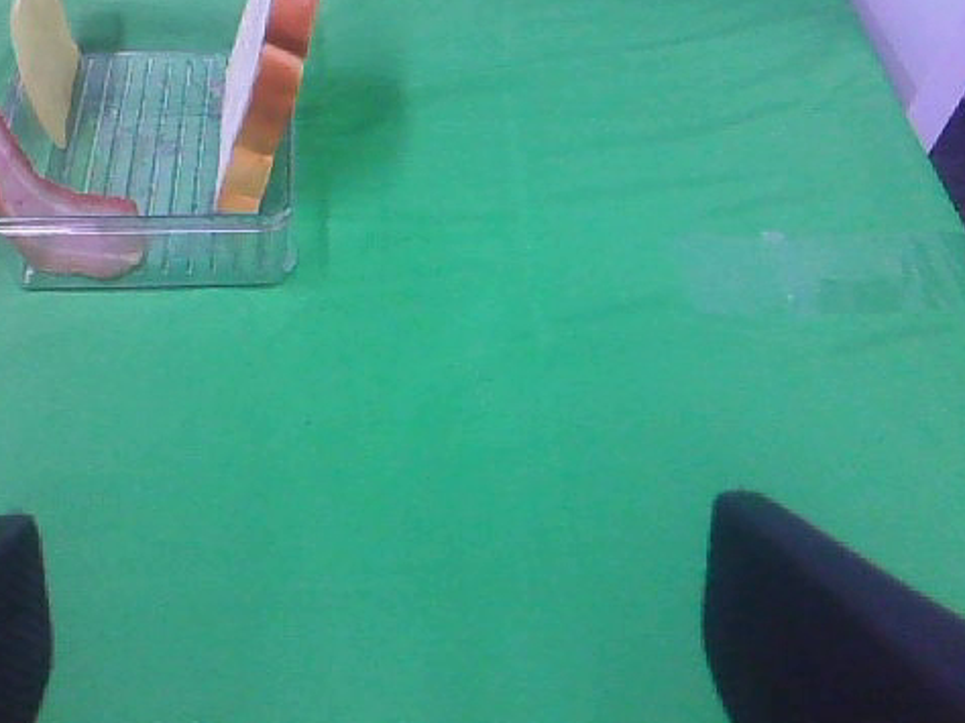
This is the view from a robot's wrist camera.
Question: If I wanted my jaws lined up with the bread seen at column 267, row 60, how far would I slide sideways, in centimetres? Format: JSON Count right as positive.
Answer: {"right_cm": -3.3}

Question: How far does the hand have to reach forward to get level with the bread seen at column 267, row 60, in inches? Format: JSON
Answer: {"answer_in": 12.9}

